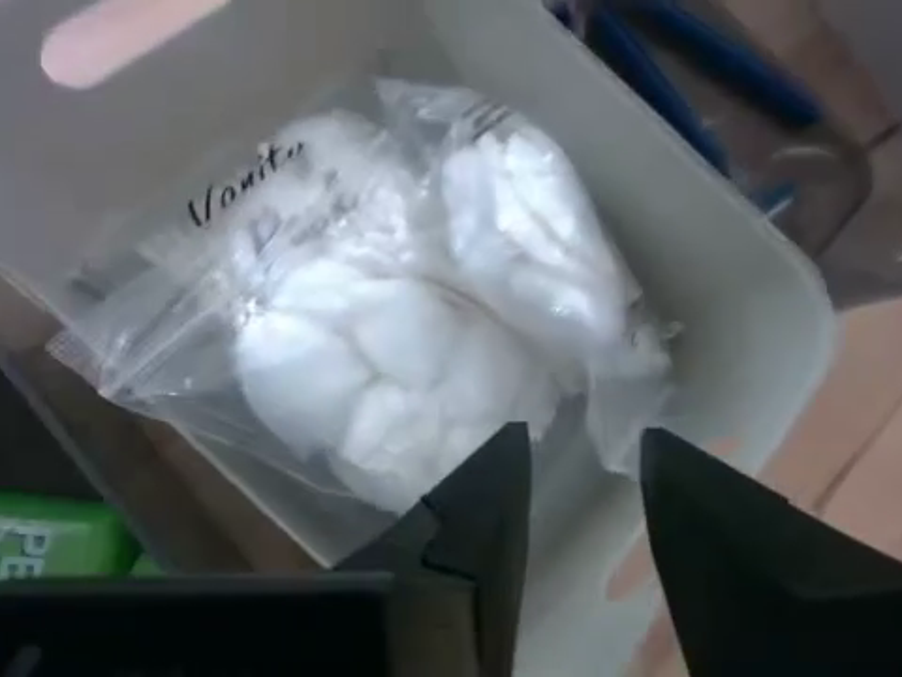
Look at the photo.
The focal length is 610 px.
Query: Sideways move to line up with the green mini bottle located at (10, 536), please. Use centimeters.
Result: left by 13.8
Query: In the wrist camera, up or down from the end effector centerline, how far is the white bin located at (750, 283) in centimeters?
Result: up by 1.4
Query: Align with the white bin located at (750, 283): left or right?
Result: right
Query: How far does the hand need to go straight ahead to be even with the white bin located at (750, 283) in centimeters? Leave out the unit.
Result: 6.8
